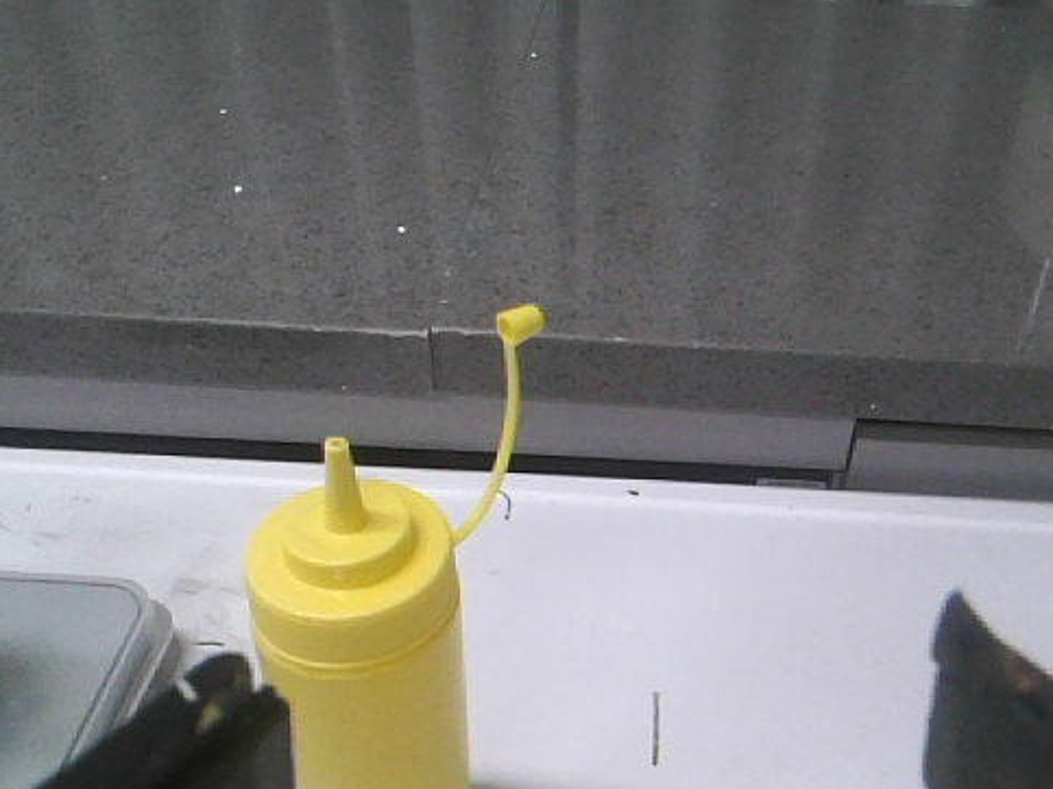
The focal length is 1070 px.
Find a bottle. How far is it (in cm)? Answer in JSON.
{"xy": [352, 563], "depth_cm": 29.7}
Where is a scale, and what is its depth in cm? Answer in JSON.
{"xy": [75, 650], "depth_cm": 44.0}
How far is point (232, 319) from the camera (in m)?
0.55
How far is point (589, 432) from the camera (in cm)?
58.7
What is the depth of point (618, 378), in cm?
55.1
